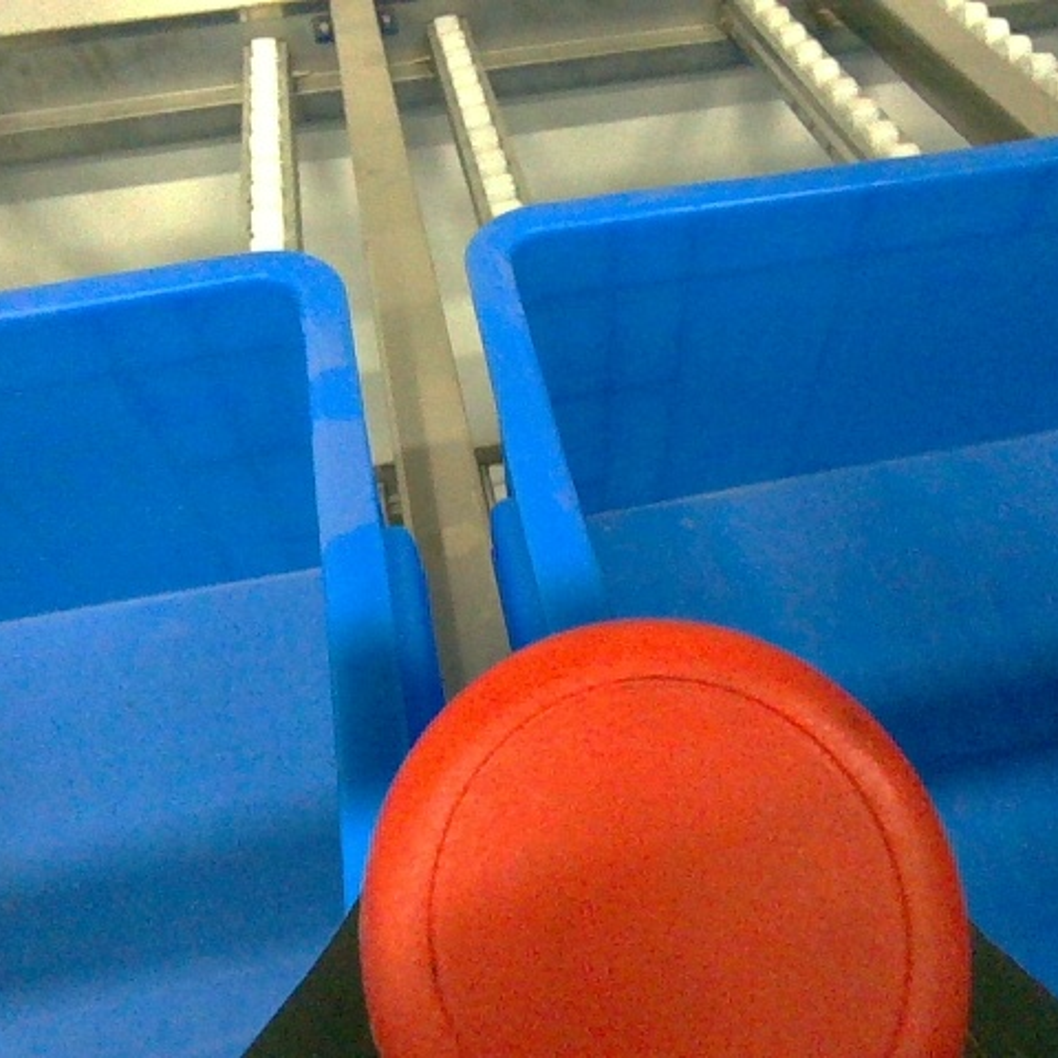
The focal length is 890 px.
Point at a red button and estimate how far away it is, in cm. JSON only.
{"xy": [655, 843], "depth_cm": 6.6}
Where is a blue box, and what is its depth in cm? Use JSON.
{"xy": [821, 340], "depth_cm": 35.7}
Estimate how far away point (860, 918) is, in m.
0.062
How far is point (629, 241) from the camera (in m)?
0.302
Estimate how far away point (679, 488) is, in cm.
41.6
